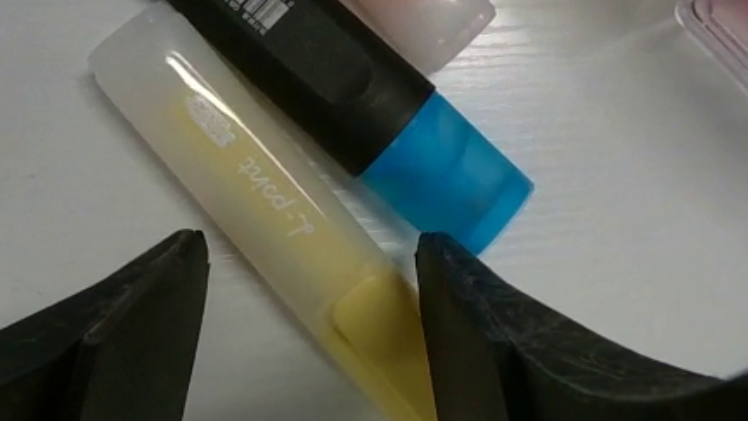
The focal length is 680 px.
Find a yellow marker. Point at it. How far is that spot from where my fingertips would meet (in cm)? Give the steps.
Where the fingertips would meet: pixel (305, 245), depth ≈ 14.9 cm
Yellow marker: pixel (156, 66), depth ≈ 14.5 cm
Ahead = object depth - fingertip depth = 14.5 - 14.9 = -0.4 cm
Right of the fingertips ≈ -3.2 cm
Down from the fingertips ≈ -3.9 cm
Distance = √(ahead² + right² + down²) = √((-0.4)² + (-3.2)² + (-3.9)²) = 5.1 cm
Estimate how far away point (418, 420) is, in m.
0.143
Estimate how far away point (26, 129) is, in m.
0.146
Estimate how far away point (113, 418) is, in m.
0.092
